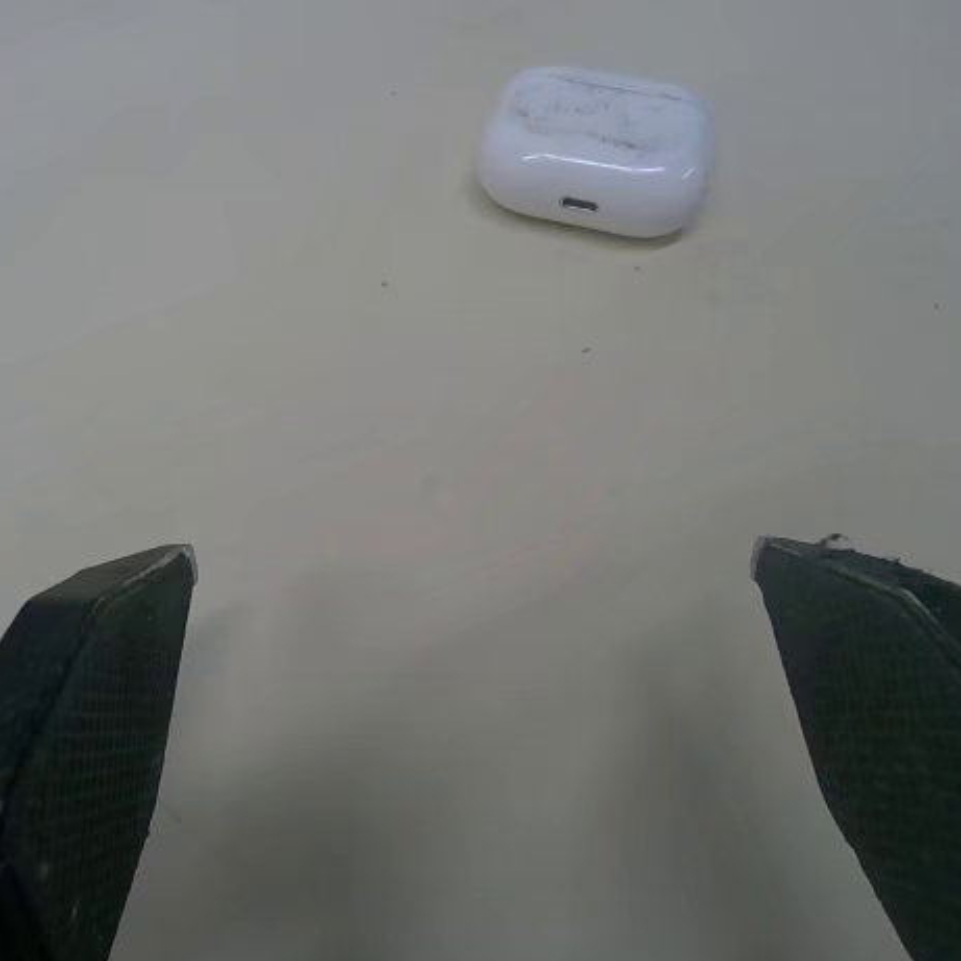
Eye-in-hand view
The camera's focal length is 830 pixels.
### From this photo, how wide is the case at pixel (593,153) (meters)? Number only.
0.046

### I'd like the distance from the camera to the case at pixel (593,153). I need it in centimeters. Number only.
16.1

